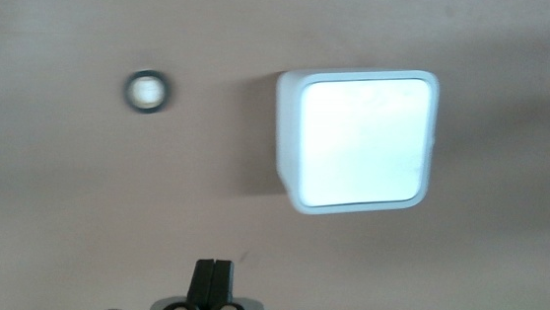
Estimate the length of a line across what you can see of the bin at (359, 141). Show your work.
True size ≈ 14.4 cm
Opposite edges: (357, 71), (357, 210)
Size in pixels = 210 - 71 = 139 px
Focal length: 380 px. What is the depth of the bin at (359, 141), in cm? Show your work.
Distance = focal length × true size / size in pixels = 380 × 14.4 / 139 = 39.4 cm
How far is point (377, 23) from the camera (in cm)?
47.1
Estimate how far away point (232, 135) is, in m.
0.50
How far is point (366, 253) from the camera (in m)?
0.56
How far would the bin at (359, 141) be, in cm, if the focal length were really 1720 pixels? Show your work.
Distance = focal length × true size / size in pixels = 1720 × 14.4 / 139 = 178.2 cm
